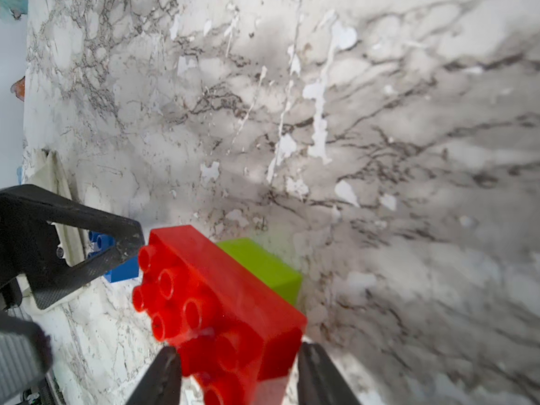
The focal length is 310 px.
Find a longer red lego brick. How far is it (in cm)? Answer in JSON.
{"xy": [232, 327], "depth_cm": 8.3}
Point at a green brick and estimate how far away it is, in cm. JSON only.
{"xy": [282, 278], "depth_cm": 11.0}
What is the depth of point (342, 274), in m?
0.104
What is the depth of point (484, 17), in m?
0.077
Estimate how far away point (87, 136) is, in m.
0.280
